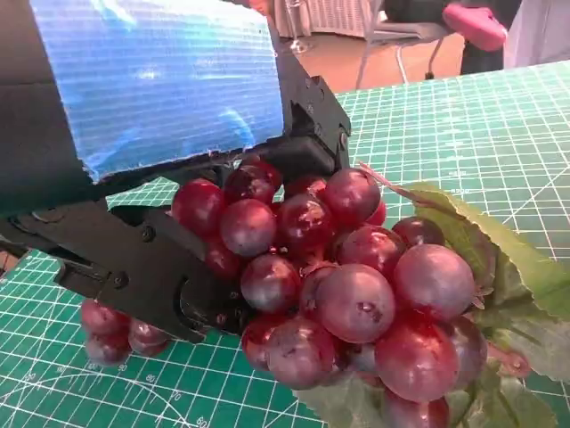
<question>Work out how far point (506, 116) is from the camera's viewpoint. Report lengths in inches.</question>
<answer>8.6 inches.</answer>
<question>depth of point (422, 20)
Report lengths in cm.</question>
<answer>154.1 centimetres.</answer>
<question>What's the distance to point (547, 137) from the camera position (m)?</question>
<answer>0.191 metres.</answer>
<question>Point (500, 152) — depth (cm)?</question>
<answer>19.1 centimetres.</answer>
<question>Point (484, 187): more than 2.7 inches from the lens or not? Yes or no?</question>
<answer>Yes.</answer>
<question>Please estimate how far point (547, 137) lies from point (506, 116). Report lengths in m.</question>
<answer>0.034 metres.</answer>
